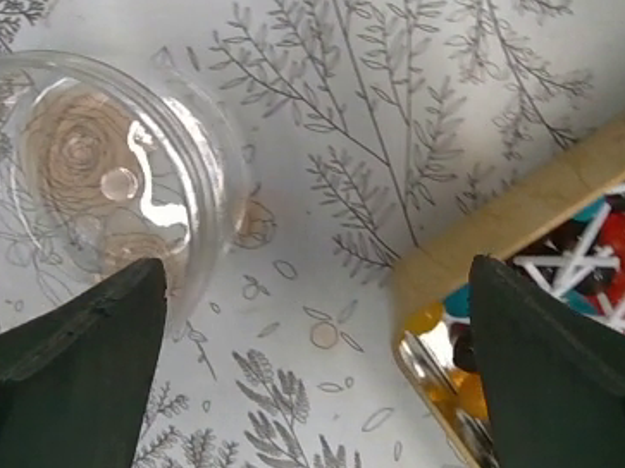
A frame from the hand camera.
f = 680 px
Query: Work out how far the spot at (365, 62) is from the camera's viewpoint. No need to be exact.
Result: 20 centimeters
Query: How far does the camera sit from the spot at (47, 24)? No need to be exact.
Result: 21 centimeters
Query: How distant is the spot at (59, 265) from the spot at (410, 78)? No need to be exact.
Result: 13 centimeters
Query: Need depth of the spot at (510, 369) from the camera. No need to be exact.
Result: 12 centimeters
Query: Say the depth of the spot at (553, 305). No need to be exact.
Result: 11 centimeters
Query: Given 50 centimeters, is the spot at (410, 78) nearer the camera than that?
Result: yep
